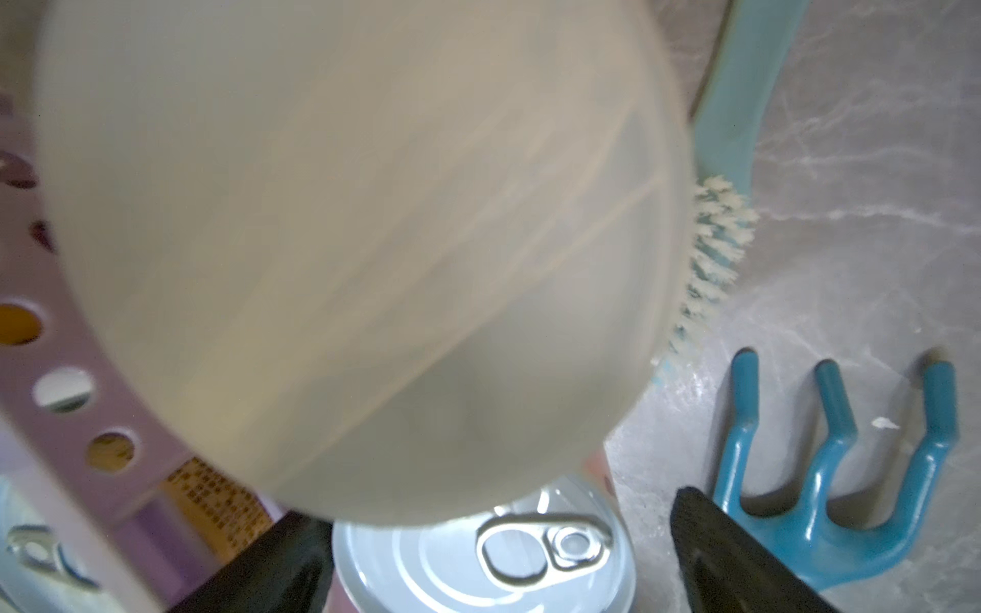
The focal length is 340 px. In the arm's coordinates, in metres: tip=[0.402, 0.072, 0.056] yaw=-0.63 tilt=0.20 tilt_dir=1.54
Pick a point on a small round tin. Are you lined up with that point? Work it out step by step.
Small round tin: at (543, 554)
Going straight down, the gripper lands at: (501, 504)
Gap right in the picture: about 0.012 m
Gap up in the picture: about -0.006 m
Picture right, in the arm's axes = (cos(yaw), sin(yaw)) = (cos(-0.63), sin(-0.63)) = (0.808, -0.589)
Picture up, in the arm's axes = (-sin(yaw), cos(yaw)) = (0.589, 0.808)
Move = gap right * picture right + gap up * picture up = 0.012 * (0.808, -0.589) + (-0.006) * (0.589, 0.808) = (0.006, -0.012) m
Goal = tip + move = (0.402, 0.072) + (0.006, -0.012) = (0.408, 0.060) m
Length of the move = sqrt(0.006^2 + (-0.012)^2) = 0.013 m
Lined up (within 0.02 m)? 0.013 < 0.02, so yes
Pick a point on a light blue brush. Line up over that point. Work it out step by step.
Light blue brush: at (761, 24)
Going straight down, the gripper lands at: (501, 504)
Gap right in the picture: about 0.069 m
Gap up in the picture: about 0.121 m
Picture right, in the arm's axes = (cos(yaw), sin(yaw)) = (cos(-0.63), sin(-0.63)) = (0.808, -0.589)
Picture up, in the arm's axes = (-sin(yaw), cos(yaw)) = (0.589, 0.808)
Move = gap right * picture right + gap up * picture up = 0.069 * (0.808, -0.589) + 0.121 * (0.589, 0.808) = (0.127, 0.057) m
Goal = tip + move = (0.402, 0.072) + (0.127, 0.057) = (0.529, 0.129) m
Length of the move = sqrt(0.127^2 + 0.057^2) = 0.139 m
Lined up before moving (within 0.02 m)? 0.139 >= 0.02, so no
